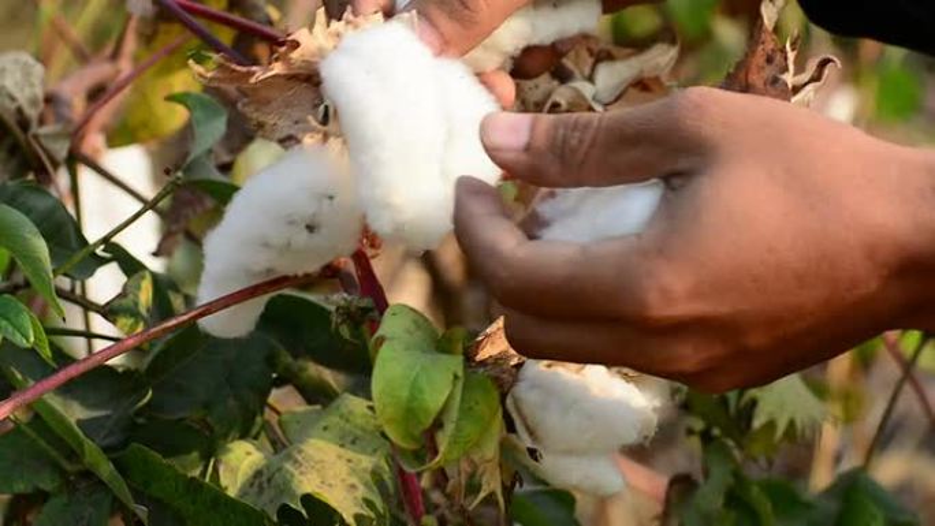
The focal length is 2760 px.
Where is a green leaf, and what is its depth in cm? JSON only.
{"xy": [410, 376], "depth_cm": 78.1}
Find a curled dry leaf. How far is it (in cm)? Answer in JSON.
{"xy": [287, 82], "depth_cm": 83.1}
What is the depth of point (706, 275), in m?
0.750
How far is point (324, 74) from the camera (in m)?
0.808
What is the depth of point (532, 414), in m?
0.841
